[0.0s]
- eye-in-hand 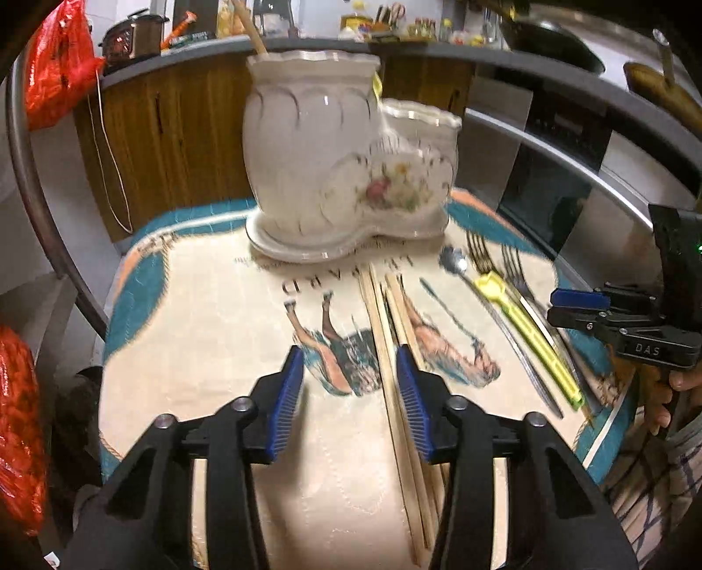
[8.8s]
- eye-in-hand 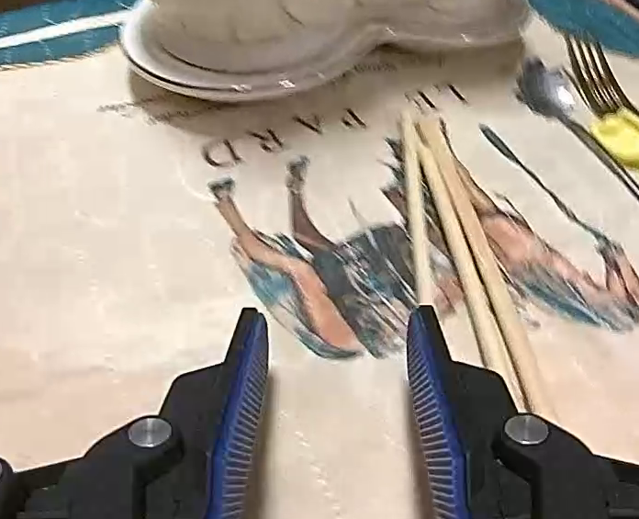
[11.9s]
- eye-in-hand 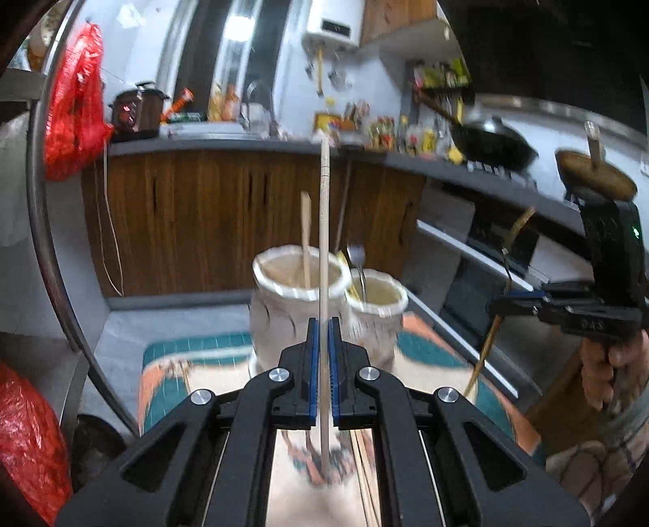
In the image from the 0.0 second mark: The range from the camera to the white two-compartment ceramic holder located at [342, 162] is 14.7 cm.
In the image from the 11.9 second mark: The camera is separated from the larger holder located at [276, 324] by 19.8 cm.
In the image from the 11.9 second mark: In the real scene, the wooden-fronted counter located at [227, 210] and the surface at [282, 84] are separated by 104.1 cm, point to point.
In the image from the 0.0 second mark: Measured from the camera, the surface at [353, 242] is 20.2 cm away.
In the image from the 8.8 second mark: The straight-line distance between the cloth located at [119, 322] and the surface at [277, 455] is 5.7 cm.
